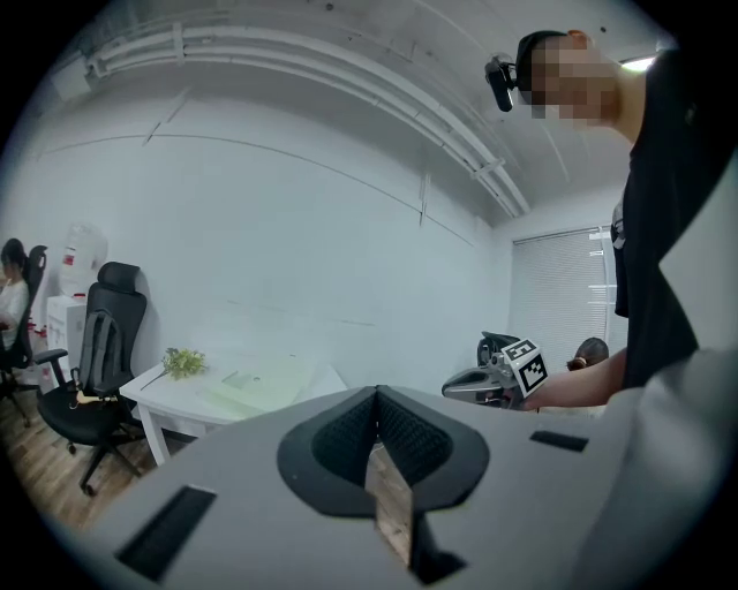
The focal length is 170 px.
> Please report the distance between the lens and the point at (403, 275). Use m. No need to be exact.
Approx. 1.4 m
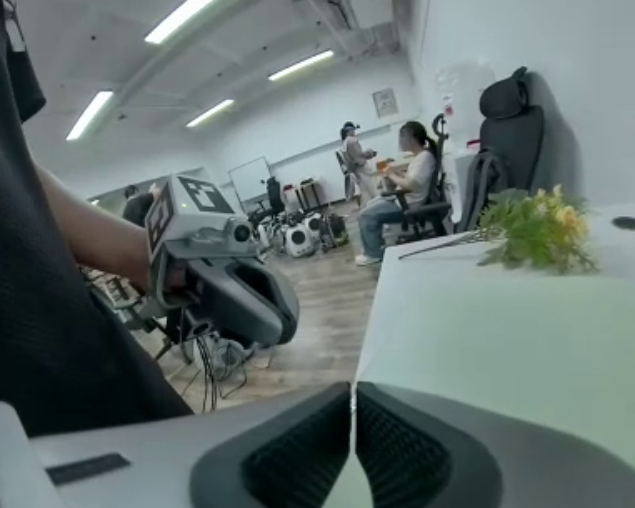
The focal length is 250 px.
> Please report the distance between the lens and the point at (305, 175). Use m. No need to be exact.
Approx. 5.7 m
